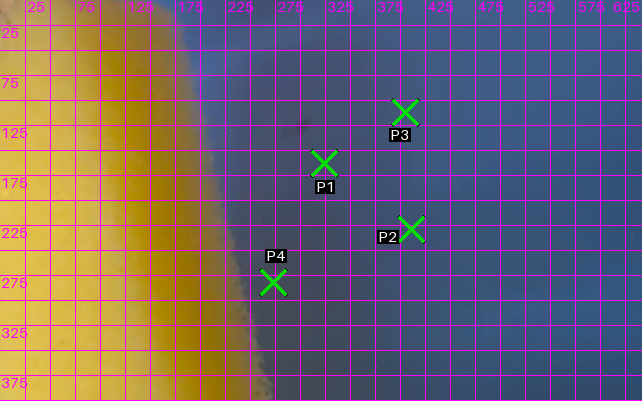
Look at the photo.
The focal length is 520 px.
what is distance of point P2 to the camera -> The z-distance from the camera to point P2 is 13.6 centimetres.
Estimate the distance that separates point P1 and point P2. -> Point P1 and point P2 sit about 3.2 centimetres from each other.
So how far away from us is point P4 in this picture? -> Point P4 appears at a camera distance of 15.0 centimetres.
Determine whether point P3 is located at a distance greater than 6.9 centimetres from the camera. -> Yes
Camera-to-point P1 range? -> The camera is separated from point P1 by 15.2 centimetres.
